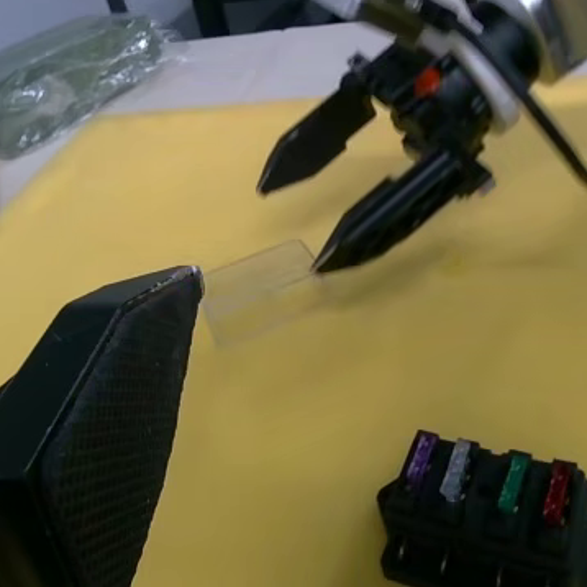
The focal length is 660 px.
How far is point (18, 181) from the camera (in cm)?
54.9
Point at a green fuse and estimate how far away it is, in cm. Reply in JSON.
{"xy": [518, 461], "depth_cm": 21.0}
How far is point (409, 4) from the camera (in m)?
0.27
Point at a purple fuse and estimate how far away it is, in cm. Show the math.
Pixel: (423, 443)
Opposite edges: (408, 489), (429, 432)
Span in the image = √((429 − 408)² + (489 − 432)²) = 61 px
True span ≈ 2.1 cm
Depth = focal length × true span ÷ span in the image = 660 × 2.1 ÷ 61 = 22.7 cm
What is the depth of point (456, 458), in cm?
21.5
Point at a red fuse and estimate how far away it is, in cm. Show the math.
Pixel: (555, 502)
Opposite edges: (552, 525), (562, 462)
Span in the image = √((562 − 552)² + (525 − 462)²) = 64 px
True span ≈ 2.0 cm
Depth = focal length × true span ÷ span in the image = 660 × 2.0 ÷ 64 = 20.6 cm
